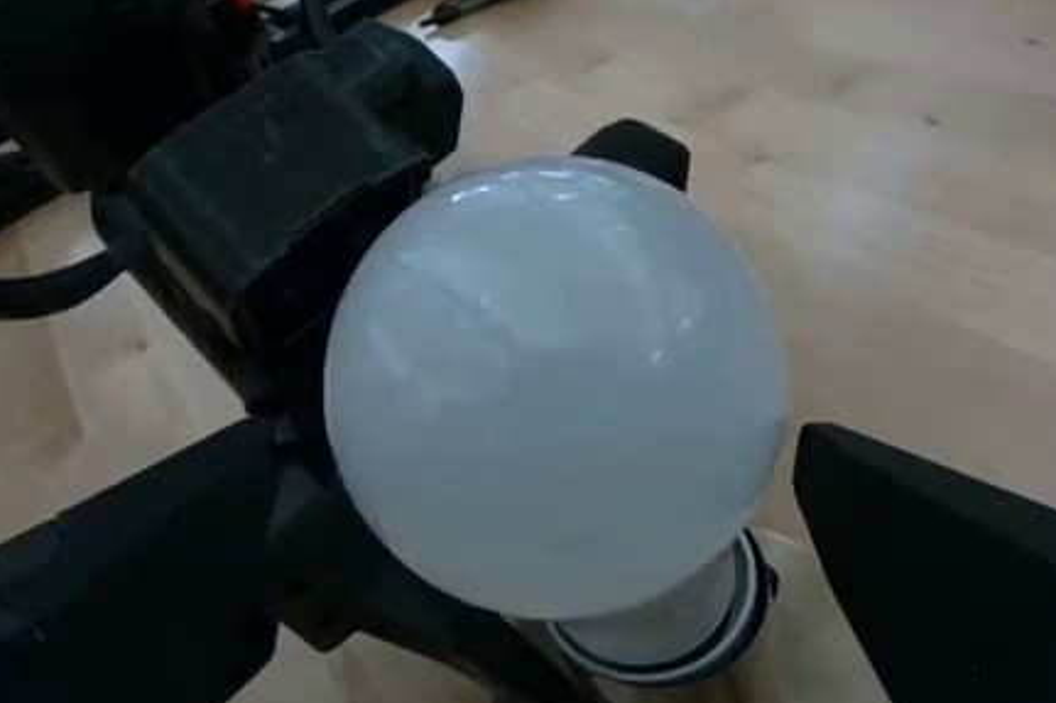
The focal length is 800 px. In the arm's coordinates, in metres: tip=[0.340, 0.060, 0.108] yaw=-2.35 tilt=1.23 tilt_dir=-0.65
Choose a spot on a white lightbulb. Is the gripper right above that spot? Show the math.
White lightbulb: pixel (547, 385)
Spot straight below the gripper: (544, 439)
Offset right in the image ≈ 0.006 m
Offset up in the image ≈ -0.010 m (measured in the arm's xy plane; from this camera angle, the point appears above the landing spot)
Image right, in the arm's axes = (cos(yaw), sin(yaw)) = (cos(-2.35), sin(-2.35)) = (-0.703, -0.711)
Image up, in the arm's axes = (-sin(yaw), cos(yaw)) = (0.711, -0.703)
Move = offset right * image right + offset up * image up = 0.006 * (-0.703, -0.711) + (-0.010) * (0.711, -0.703) = (-0.011, 0.003) m
New position = tip + move = (0.340, 0.060) + (-0.011, 0.003) = (0.329, 0.063) m
Length of the move = sqrt((-0.011)^2 + 0.003^2) = 0.011 m
Lined up (within 0.02 m)? 0.011 < 0.02, so yes
